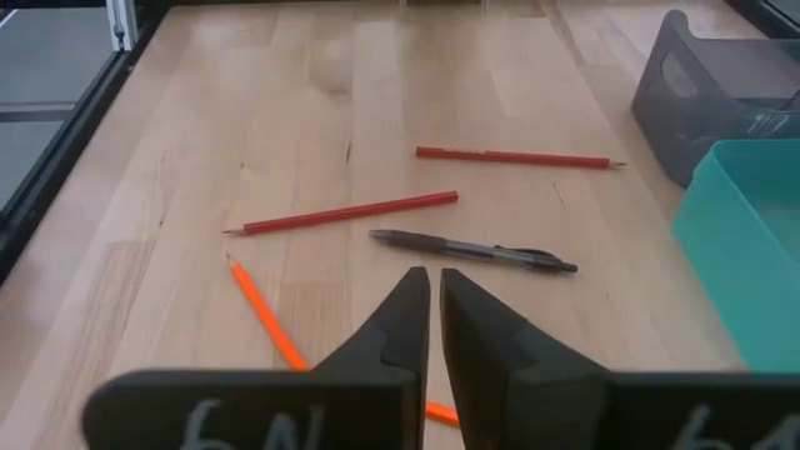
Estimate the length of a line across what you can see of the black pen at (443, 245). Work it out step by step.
Actual span: about 14.3 cm
Edge pixels: (370, 235), (575, 265)
Span in the image = sqrt((575 - 370)^2 + (265 - 235)^2) = 207 px
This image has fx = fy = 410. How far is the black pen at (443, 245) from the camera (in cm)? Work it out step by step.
Distance from the camera = focal length * actual span / span in the image = 410 * 14.3 / 207 = 28.3 cm
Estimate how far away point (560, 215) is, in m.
0.307
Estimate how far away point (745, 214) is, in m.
0.230
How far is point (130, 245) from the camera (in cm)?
29.0
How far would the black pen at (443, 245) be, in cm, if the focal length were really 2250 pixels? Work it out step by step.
Distance from the camera = focal length * actual span / span in the image = 2250 * 14.3 / 207 = 155.4 cm
